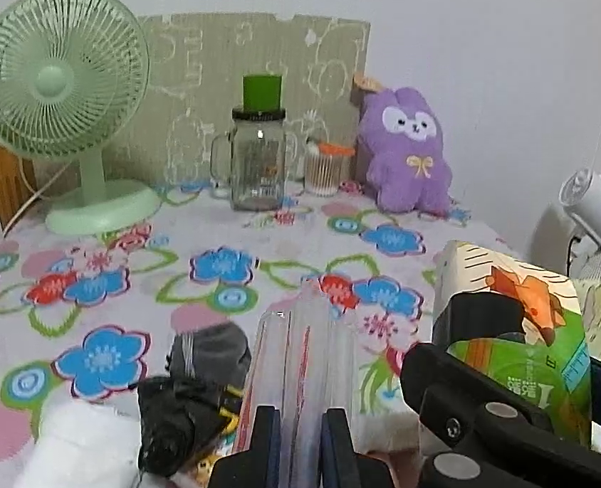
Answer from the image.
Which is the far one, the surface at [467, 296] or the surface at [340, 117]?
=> The surface at [340, 117] is more distant.
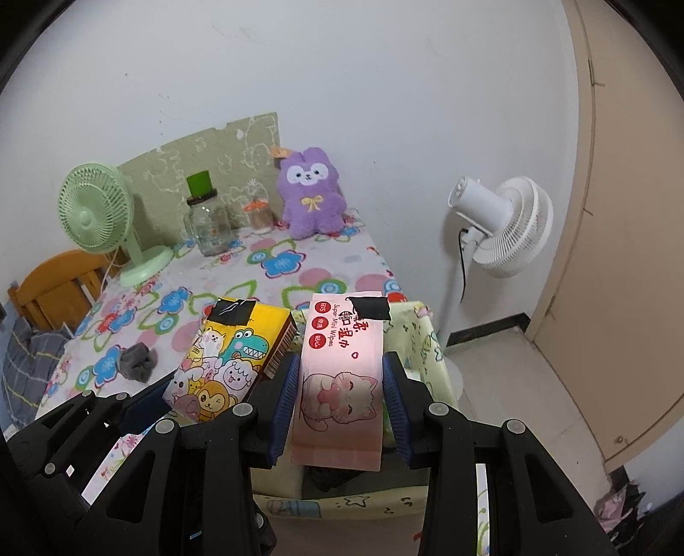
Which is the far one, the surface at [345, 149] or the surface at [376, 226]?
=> The surface at [376, 226] is more distant.
